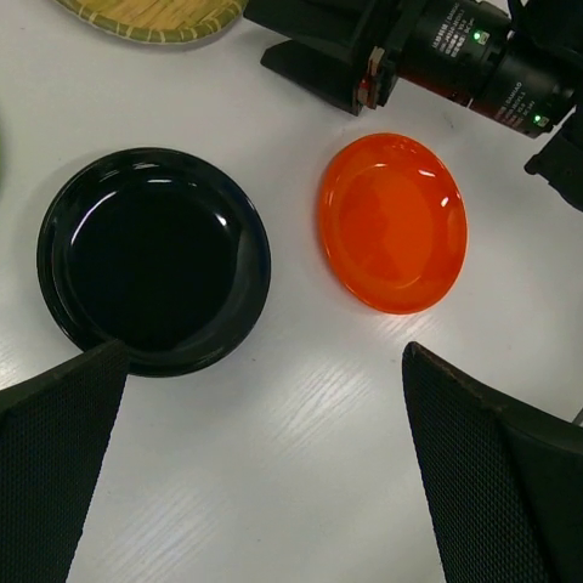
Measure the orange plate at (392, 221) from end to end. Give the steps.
True span ≈ 15.0 cm
Opposite edges: (382, 134), (402, 314)
Span in pixels = √((402 − 382)² + (314 − 134)²) = 181 px
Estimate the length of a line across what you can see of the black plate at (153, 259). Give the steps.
True span ≈ 15.0 cm
Opposite edges: (46, 210), (261, 310)
Span in pixels = √((261 − 46)² + (310 − 210)²) = 237 px
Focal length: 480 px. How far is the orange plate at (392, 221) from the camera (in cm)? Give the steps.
Depth = focal length × true span / span in pixels = 480 × 15.0 / 181 = 39.8 cm
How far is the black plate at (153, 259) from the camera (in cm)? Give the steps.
Depth = focal length × true span / span in pixels = 480 × 15.0 / 237 = 30.4 cm
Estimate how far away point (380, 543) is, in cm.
38.7
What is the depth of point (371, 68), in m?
0.299
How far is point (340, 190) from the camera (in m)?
0.383
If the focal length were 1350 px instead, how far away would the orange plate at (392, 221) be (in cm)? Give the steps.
Depth = focal length × true span / span in pixels = 1350 × 15.0 / 181 = 111.9 cm
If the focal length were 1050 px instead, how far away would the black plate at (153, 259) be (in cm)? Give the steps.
Depth = focal length × true span / span in pixels = 1050 × 15.0 / 237 = 66.5 cm
